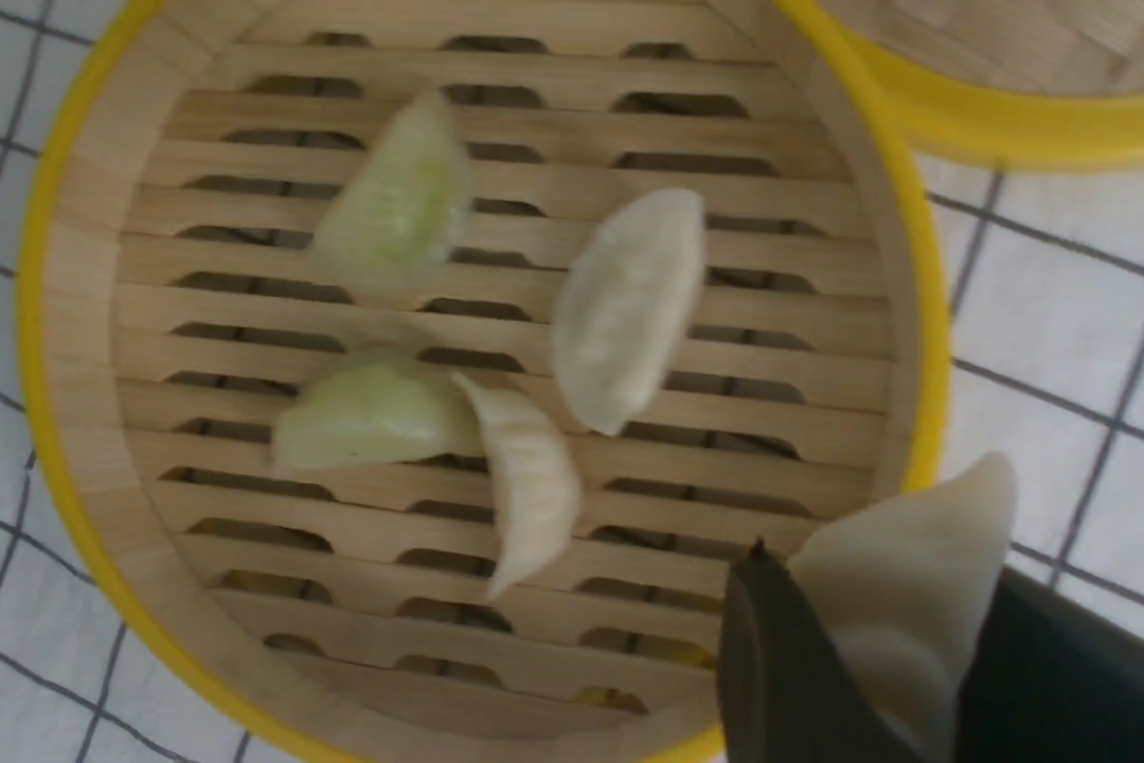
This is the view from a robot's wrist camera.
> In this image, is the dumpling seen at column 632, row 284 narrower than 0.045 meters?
yes
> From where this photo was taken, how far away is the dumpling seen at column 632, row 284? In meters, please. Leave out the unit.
0.235
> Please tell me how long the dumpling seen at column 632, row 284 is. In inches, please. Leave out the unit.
2.4
